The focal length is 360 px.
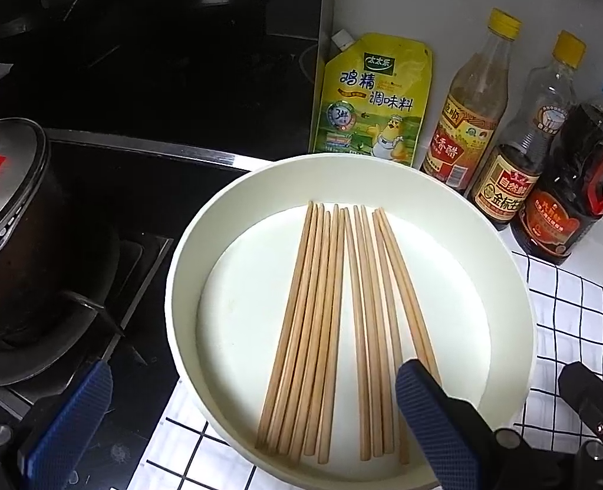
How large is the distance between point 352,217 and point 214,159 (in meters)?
0.191

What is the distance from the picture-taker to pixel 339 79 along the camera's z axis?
38.6cm

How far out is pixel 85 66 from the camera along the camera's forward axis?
0.374m

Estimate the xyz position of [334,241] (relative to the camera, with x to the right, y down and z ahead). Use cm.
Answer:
(3.1, -0.3, 33.7)

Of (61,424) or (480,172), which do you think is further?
(480,172)

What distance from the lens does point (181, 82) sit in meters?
0.370

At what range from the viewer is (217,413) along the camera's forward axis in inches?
8.40

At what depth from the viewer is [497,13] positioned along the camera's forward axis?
24.9 centimetres

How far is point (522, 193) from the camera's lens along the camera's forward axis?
0.358 metres

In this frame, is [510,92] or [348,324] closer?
[348,324]

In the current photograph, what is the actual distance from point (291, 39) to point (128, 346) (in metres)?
0.321

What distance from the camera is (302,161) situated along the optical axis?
328 mm

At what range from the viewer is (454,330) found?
296 millimetres

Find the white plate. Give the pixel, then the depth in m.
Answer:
[191, 243], 0.265 m

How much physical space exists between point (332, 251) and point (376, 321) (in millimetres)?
76

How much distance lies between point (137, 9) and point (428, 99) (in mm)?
344

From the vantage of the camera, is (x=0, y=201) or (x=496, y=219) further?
(x=496, y=219)

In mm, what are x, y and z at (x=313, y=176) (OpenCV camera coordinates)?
(13, -66, 343)
